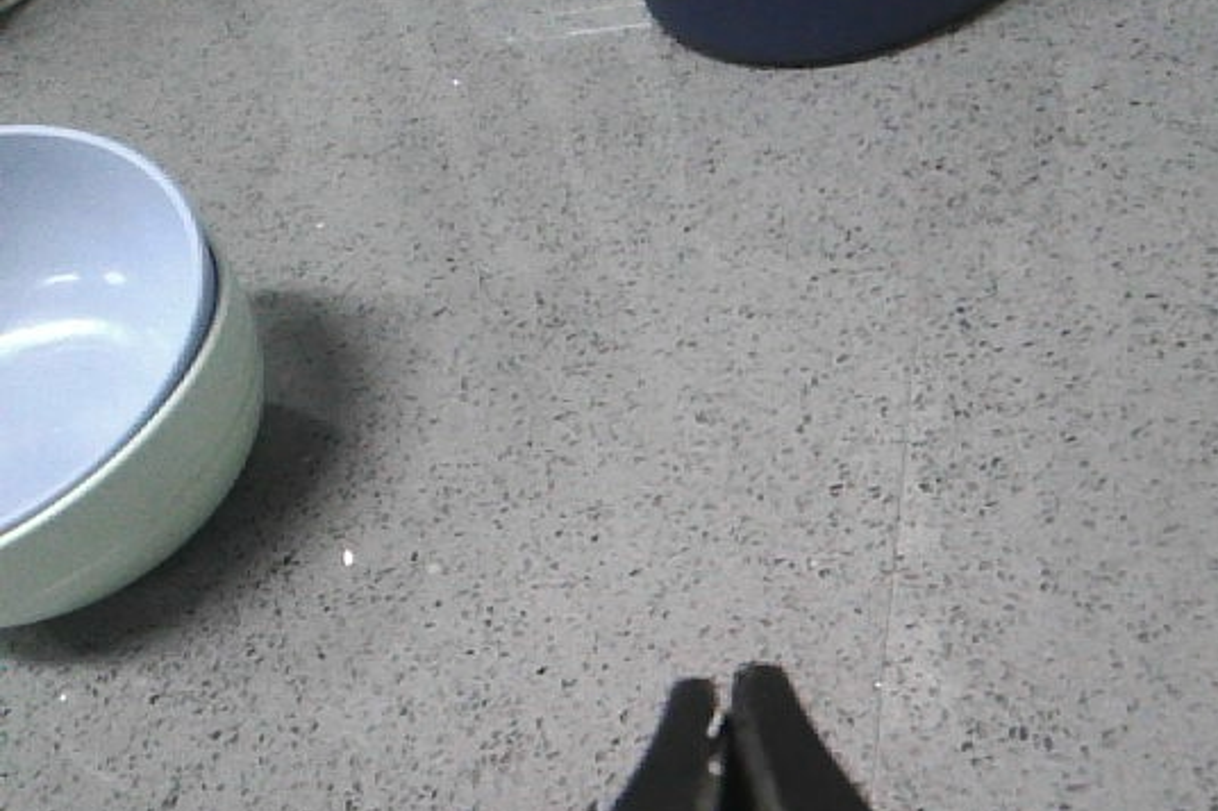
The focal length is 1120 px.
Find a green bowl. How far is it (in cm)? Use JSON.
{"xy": [137, 503], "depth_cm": 26.9}
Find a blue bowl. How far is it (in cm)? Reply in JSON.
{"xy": [80, 319], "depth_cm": 34.6}
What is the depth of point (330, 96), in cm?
45.6
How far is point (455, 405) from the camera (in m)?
0.328
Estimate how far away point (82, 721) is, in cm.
28.7
